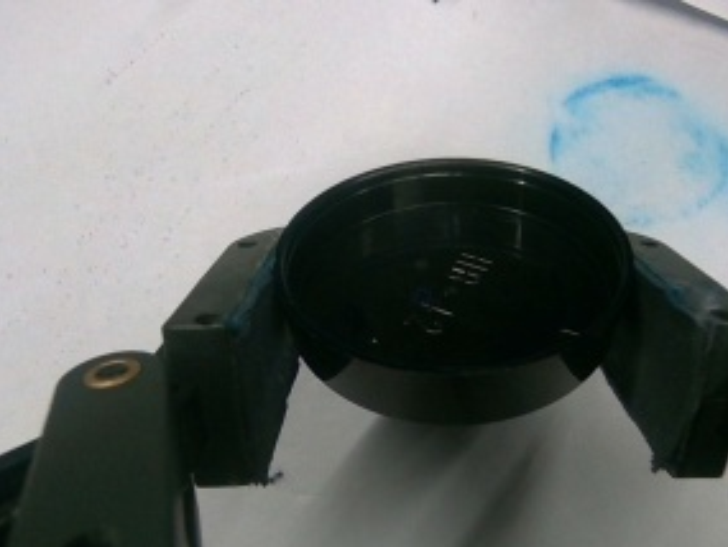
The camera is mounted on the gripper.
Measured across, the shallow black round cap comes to 4.9 cm.
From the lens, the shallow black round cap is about 9.9 cm away.
